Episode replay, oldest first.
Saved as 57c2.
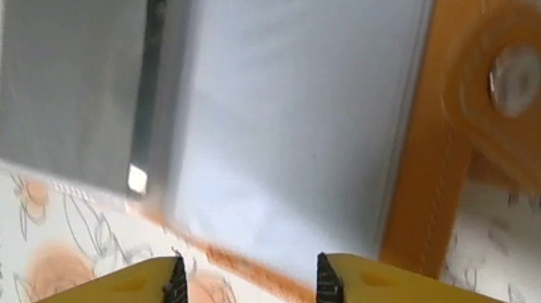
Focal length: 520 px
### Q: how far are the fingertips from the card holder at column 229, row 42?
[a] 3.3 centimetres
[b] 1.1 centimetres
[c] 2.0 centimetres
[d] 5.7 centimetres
d

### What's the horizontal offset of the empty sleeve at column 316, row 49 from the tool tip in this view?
1.5 centimetres to the right

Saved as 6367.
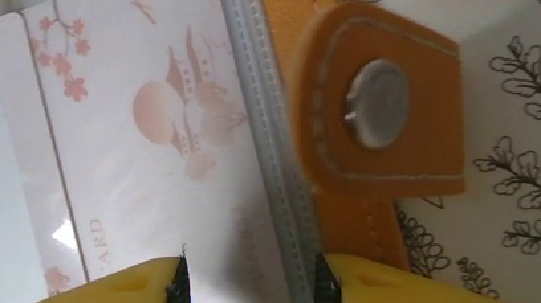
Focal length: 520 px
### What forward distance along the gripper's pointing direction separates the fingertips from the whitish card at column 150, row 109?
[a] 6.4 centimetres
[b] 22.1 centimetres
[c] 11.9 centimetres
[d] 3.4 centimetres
d

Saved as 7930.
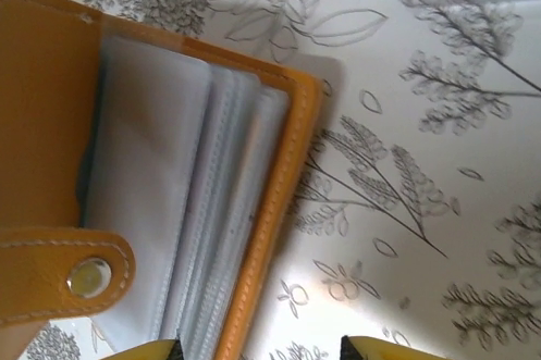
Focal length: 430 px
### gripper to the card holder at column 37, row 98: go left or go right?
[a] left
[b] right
a

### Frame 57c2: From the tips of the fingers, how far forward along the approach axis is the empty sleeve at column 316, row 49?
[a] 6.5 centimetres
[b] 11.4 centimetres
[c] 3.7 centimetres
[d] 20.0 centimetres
c

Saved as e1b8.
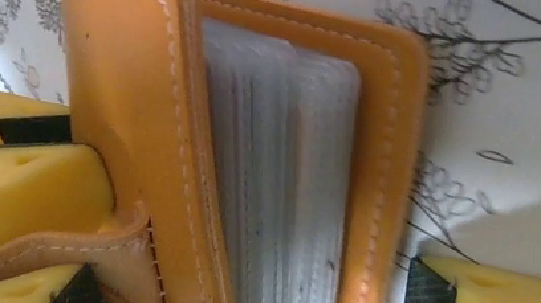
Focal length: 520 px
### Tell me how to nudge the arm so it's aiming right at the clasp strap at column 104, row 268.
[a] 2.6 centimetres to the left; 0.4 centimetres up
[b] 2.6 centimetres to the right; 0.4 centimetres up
a

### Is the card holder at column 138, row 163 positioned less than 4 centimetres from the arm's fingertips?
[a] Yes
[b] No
a

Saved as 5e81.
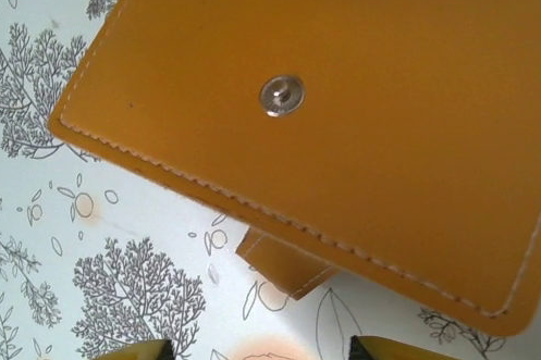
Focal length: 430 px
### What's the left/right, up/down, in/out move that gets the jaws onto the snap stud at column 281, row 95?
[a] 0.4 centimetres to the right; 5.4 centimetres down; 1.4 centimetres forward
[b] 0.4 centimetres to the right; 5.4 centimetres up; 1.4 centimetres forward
b

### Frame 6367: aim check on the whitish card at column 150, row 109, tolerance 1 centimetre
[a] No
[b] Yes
a

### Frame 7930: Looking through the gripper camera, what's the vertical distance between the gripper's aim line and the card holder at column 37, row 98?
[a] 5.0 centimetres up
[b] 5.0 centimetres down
a

